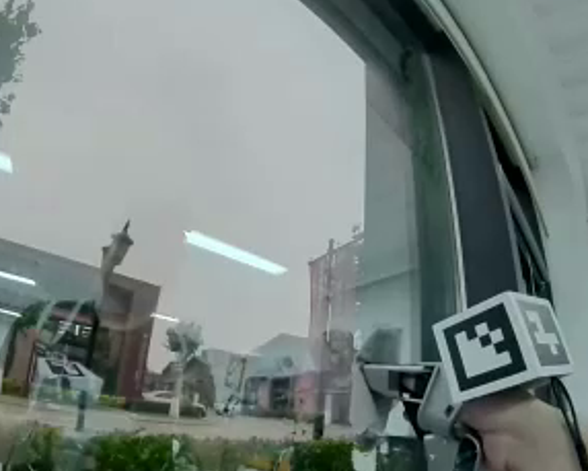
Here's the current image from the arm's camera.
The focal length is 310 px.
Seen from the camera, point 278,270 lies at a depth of 58.5 centimeters.
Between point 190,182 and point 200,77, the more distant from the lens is point 200,77.
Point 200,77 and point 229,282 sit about 42.7 centimeters from each other.
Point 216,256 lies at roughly 52.9 centimeters from the camera.
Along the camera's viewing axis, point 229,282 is 52.2 centimeters out.
